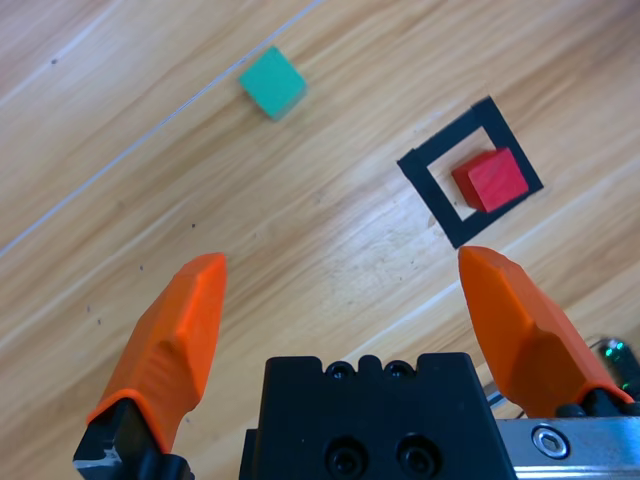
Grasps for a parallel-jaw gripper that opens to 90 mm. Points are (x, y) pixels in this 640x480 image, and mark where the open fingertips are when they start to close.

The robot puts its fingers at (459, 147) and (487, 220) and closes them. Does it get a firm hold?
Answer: Yes

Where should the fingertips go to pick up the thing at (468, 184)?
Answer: [[466, 137], [497, 220]]

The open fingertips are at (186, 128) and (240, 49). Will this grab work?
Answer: No

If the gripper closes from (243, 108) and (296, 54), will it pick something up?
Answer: Yes

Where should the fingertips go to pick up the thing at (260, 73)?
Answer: [[250, 114], [302, 64]]

